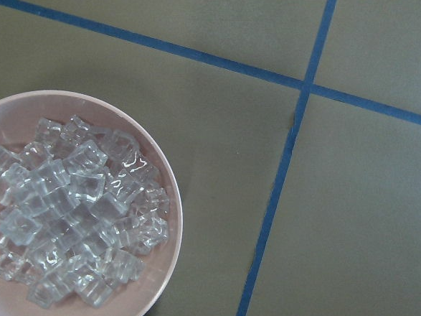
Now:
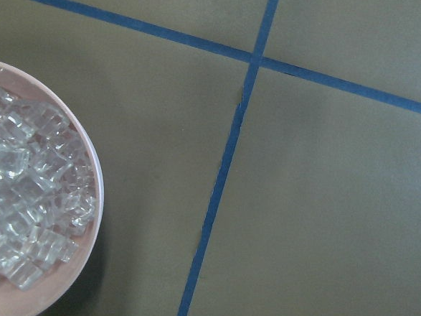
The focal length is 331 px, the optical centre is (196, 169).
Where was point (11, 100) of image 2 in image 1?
[88, 128]
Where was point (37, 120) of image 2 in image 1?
[111, 147]
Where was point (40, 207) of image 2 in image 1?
[114, 228]
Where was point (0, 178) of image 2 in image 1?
[79, 202]
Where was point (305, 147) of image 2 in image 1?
[354, 169]
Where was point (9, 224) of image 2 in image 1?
[86, 245]
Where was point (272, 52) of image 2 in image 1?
[323, 79]
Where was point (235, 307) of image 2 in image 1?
out of view
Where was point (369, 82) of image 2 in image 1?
[413, 107]
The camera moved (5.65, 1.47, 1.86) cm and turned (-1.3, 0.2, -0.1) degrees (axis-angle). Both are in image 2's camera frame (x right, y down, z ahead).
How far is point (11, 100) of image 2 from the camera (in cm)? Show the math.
Same point in image 1: (88, 128)
Lens distortion: small
Without the rotation = (88, 128) rotated by (1.3, -0.2, 0.1) degrees = (86, 120)
Disparity in x = 86 − 11 = 75 px
Pixels from centre = 86 − 196 = -110 px
Depth = (focal length × move right − pixels from centre × move ahead) / disparity = (331 × 5.65 − (-110) × 1.86) / 75 = (1870.15 − (-204.6)) / 75 = 2074.75 / 75 = 27.7 cm
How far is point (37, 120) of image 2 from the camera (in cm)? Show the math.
Same point in image 1: (111, 147)
Lens distortion: small
Without the rotation = (111, 147) rotated by (1.3, -0.2, 0.1) degrees = (110, 139)
Disparity in x = 110 − 37 = 73 px
Pixels from centre = 110 − 196 = -86 px
Depth = (focal length × move right − pixels from centre × move ahead) / disparity = (331 × 5.65 − (-86) × 1.86) / 73 = (1870.15 − (-159.96)) / 73 = 2030.11 / 73 = 27.8 cm
